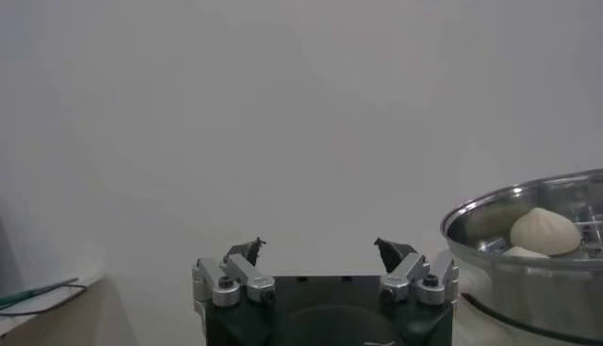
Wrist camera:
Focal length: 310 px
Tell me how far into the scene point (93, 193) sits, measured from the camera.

approx. 65.4 centimetres

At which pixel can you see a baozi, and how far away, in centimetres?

(545, 230), 39.7 centimetres

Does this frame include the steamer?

yes

